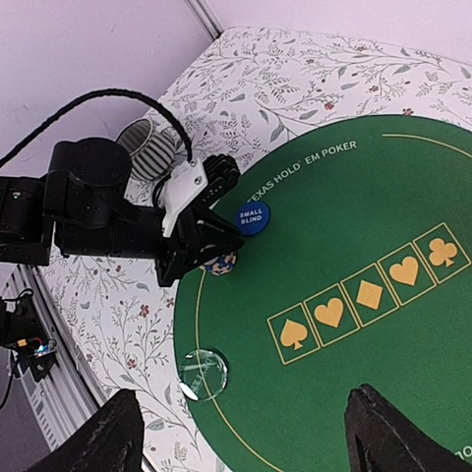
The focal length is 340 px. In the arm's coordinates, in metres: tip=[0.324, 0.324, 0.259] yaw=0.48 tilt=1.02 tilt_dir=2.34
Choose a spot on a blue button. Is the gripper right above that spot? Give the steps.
Blue button: at (254, 215)
Where the gripper would land: (352, 397)
Offset right in the image ≈ -0.092 m
Offset up in the image ≈ 0.228 m
Image right, in the arm's axes = (cos(yaw), sin(yaw)) = (cos(0.48), sin(0.48)) = (0.887, 0.462)
Image up, in the arm's axes = (-sin(yaw), cos(yaw)) = (-0.462, 0.887)
Move = offset right × image right + offset up × image up = -0.092 × (0.887, 0.462) + 0.228 × (-0.462, 0.887) = (-0.187, 0.160) m
New position = tip + move = (0.324, 0.324) + (-0.187, 0.160) = (0.137, 0.484) m
Distance to move = √((-0.187)² + 0.160²) = 0.246 m
Lined up (within 0.02 m)? 0.246 ≥ 0.02, so no
